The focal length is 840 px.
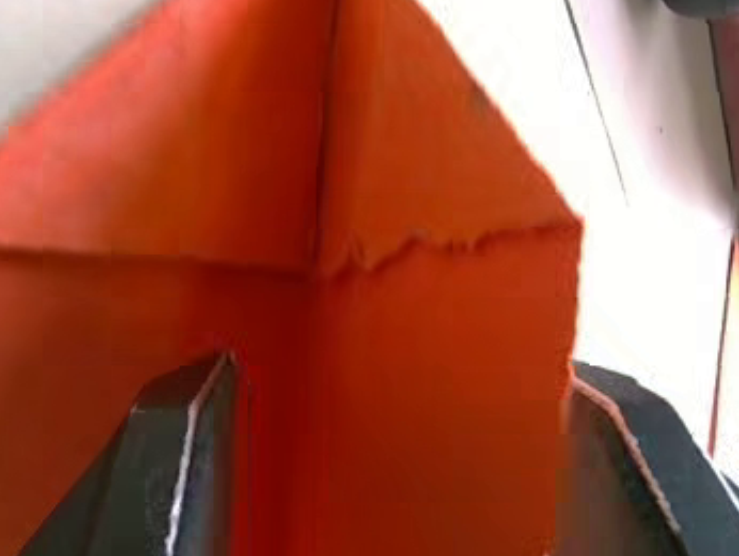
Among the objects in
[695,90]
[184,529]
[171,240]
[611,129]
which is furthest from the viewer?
[695,90]

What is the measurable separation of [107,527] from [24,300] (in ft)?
0.09

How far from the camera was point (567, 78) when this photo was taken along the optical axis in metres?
0.24

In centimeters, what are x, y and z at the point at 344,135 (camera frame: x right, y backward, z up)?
(-0.3, -10.7, 1.8)

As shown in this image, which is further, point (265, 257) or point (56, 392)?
point (265, 257)

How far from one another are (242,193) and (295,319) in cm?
2.0

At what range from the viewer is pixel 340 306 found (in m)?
0.10

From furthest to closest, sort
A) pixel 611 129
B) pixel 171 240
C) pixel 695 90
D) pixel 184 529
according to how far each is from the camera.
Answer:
1. pixel 695 90
2. pixel 611 129
3. pixel 171 240
4. pixel 184 529

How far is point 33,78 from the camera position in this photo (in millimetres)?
88

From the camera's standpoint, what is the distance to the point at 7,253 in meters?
0.08

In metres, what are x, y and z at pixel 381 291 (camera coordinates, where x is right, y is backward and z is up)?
(0.001, -0.101, -0.002)

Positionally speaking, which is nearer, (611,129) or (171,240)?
(171,240)

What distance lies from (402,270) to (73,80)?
0.139ft

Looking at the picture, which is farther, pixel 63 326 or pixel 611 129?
pixel 611 129

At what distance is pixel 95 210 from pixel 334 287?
33 mm

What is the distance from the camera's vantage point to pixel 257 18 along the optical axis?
4.18 inches

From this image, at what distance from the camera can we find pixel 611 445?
0.246 ft

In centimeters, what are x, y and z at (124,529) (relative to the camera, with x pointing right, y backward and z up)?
(-1.9, -6.5, -2.0)

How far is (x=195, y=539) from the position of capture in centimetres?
6.9

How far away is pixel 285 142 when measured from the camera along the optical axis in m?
0.11

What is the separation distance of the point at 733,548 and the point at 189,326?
0.06 m

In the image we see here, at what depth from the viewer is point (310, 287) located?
0.12 meters
